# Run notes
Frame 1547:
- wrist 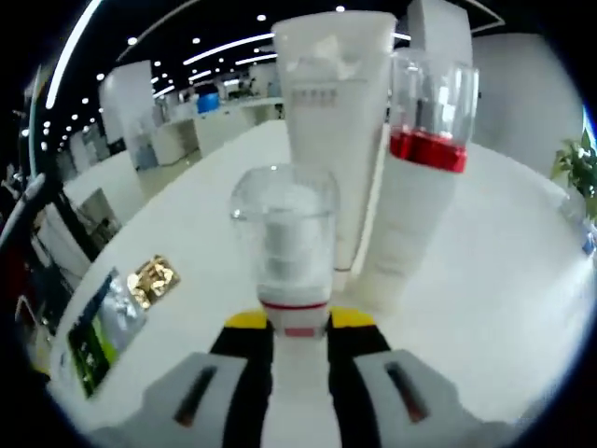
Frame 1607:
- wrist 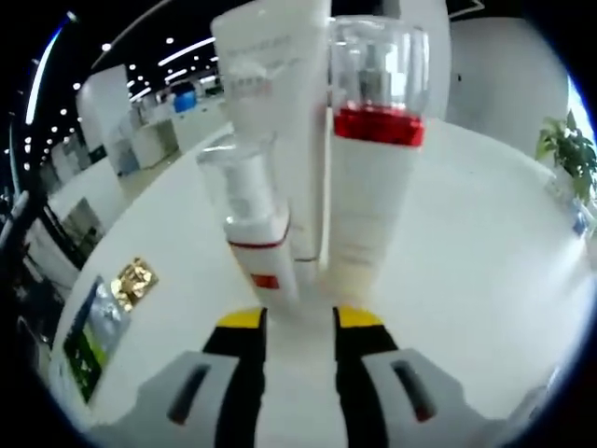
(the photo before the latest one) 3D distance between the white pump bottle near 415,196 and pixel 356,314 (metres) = 0.068
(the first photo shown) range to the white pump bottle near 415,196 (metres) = 0.072
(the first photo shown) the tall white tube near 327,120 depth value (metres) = 0.074
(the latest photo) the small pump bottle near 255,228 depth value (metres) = 0.075
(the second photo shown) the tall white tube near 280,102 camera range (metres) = 0.064
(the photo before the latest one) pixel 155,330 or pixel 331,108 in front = pixel 331,108
